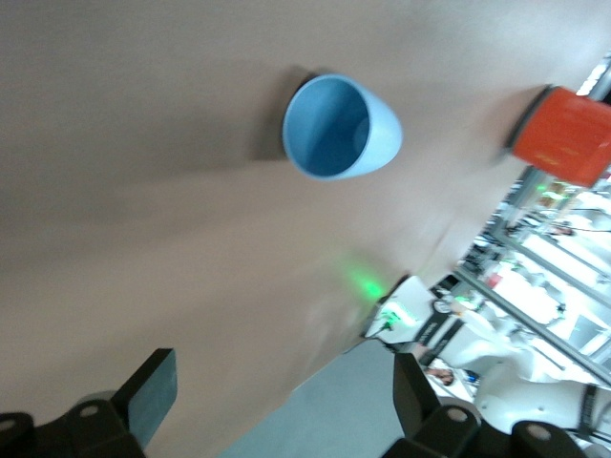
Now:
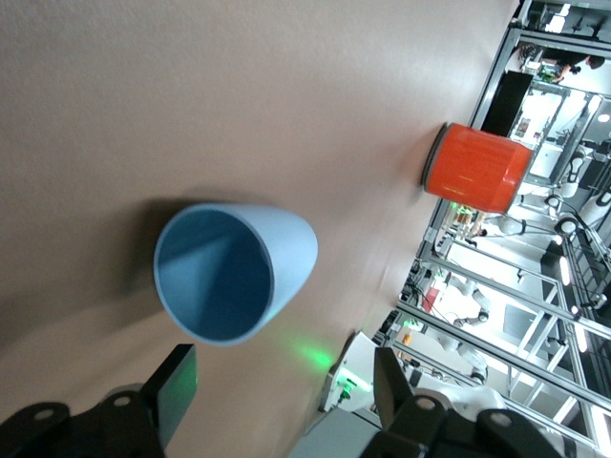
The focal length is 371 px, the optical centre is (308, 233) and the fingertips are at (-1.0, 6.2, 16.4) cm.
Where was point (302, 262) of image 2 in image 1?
[387, 146]
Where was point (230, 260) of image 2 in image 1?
[335, 128]
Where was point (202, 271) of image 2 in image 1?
[316, 126]
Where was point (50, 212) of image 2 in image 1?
[236, 52]
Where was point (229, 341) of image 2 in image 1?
[323, 177]
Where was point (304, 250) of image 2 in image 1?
[391, 138]
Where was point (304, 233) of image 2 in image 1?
[393, 123]
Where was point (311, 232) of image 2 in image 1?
[399, 128]
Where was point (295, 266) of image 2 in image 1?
[382, 144]
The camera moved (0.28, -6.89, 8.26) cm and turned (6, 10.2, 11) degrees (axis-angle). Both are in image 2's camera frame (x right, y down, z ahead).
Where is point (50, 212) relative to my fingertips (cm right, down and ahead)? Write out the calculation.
In image 1: (236, 52)
Lens distortion: small
Without the rotation = (236, 52) rotated by (-6, -10.2, -11) degrees = (138, 112)
Parallax in y = 112 - 212 = -100 px
Pixels from centre = 112 - 233 = -121 px
Depth = (focal length · move down - pixels from centre · move ahead) / parallax = (371 · (-6.89) - (-121) · 8.26) / (-100) = (-2556.19 - (-999.46)) / (-100) = -1556.73 / (-100) = 15.6 cm
Right of the camera ≈ -11.0 cm
Down from the camera ≈ -0.9 cm
Offset = (right, down, depth) - fingertips = (-11.0, -0.9, 15.6) - (-1.0, 6.2, 16.4) = (-10.0, -7.1, -0.8) cm
Between the fingers? no
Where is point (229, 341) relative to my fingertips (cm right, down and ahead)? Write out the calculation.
In image 1: (323, 177)
Lens distortion: small
Without the rotation = (323, 177) rotated by (-6, -10.2, -11) degrees = (250, 220)
Parallax in y = 220 - 341 = -121 px
Pixels from centre = 220 - 233 = -13 px
Depth = (focal length · move down - pixels from centre · move ahead) / parallax = (371 · (-6.89) - (-13) · 8.26) / (-121) = (-2556.19 - (-107.38)) / (-121) = -2448.81 / (-121) = 20.2 cm
Right of the camera = (x - centre x) · depth / focal length = (229 - 308) · 20.2 / 371 = -4.3 cm
Down from the camera = (y - centre y) · depth / focal length = (341 - 233) · 20.2 / 371 = 5.9 cm
Offset = (right, down, depth) - fingertips = (-4.3, 5.9, 20.2) - (-1.0, 6.2, 16.4) = (-3.3, -0.3, 3.8) cm
Between the fingers? no
